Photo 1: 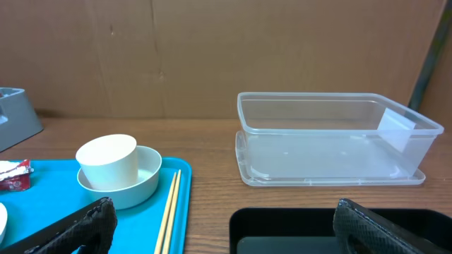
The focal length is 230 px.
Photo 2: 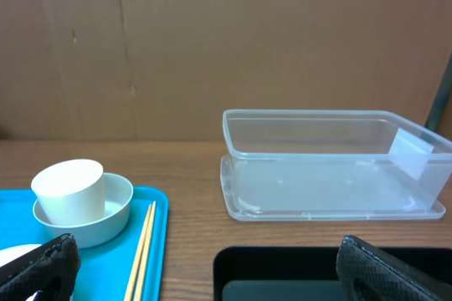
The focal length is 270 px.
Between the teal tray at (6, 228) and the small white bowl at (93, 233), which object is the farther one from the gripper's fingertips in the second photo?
the teal tray

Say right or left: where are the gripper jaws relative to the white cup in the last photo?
right

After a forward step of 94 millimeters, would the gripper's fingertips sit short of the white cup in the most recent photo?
yes

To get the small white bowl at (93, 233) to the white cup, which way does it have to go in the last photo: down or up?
up

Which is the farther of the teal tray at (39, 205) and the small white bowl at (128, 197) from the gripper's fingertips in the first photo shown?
the teal tray

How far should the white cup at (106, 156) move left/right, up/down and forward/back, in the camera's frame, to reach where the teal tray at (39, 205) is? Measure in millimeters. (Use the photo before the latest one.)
left by 114 millimeters, down by 78 millimeters, forward by 26 millimeters

